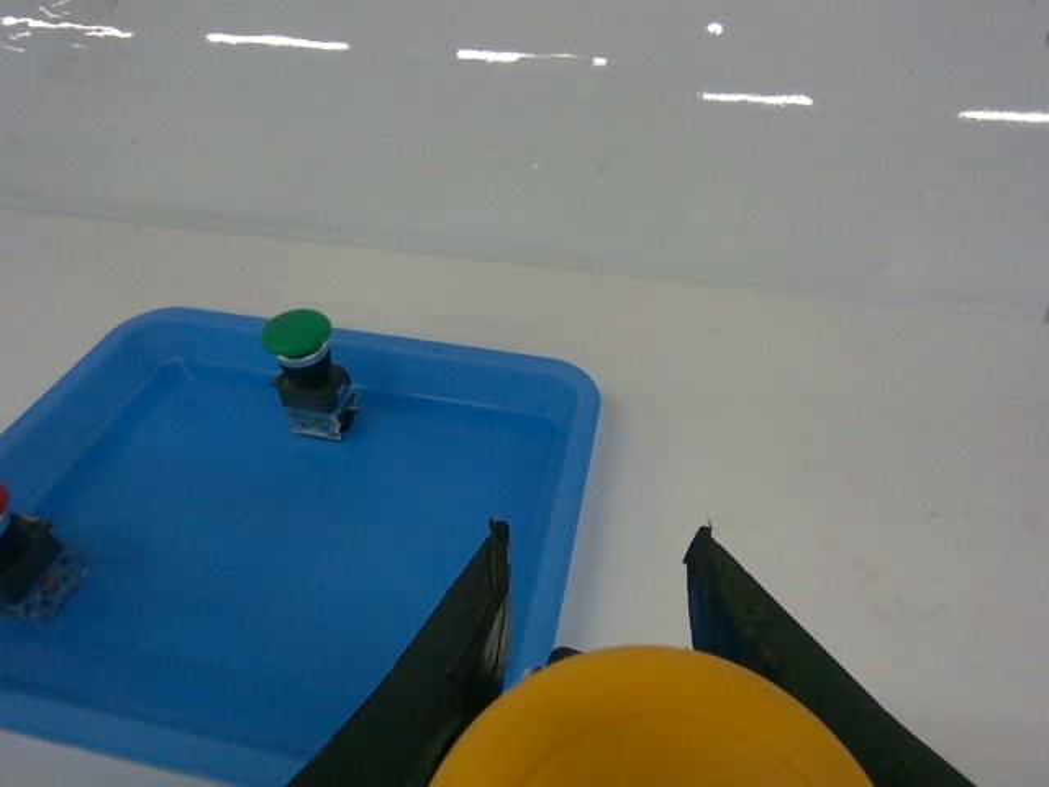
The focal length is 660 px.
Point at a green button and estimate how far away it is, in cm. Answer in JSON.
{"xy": [297, 332], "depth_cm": 35.6}
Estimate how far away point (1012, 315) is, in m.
0.515
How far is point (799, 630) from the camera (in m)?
0.078
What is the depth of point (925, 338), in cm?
47.9
